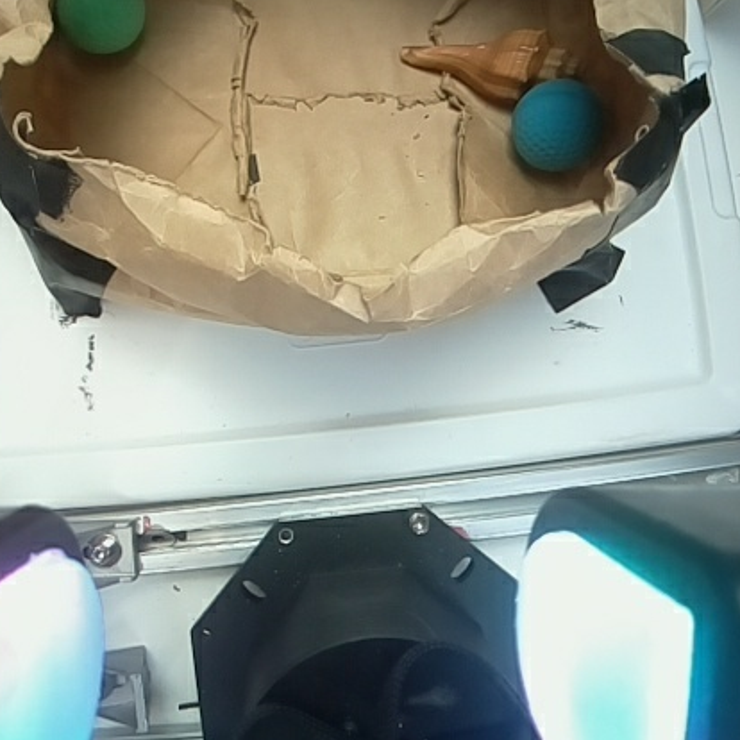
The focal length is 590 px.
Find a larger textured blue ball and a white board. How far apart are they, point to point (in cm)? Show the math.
Larger textured blue ball: pixel (558, 124), depth ~ 25.3 cm
White board: pixel (283, 401), depth ~ 27.8 cm
Difference in the image plane ~ 17.3 cm
Depth difference = 27.8 - 25.3 = 2.5 cm
Total distance = sqrt(difference in the image plane**2 + depth difference**2) = sqrt(17.3**2 + 2.5**2) = 17.5 cm
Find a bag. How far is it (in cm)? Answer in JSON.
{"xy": [335, 281], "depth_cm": 15.4}
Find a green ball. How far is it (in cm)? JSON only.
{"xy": [99, 6], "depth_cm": 26.1}
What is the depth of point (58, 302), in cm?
27.9
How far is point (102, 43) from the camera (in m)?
0.271
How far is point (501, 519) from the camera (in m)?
0.271
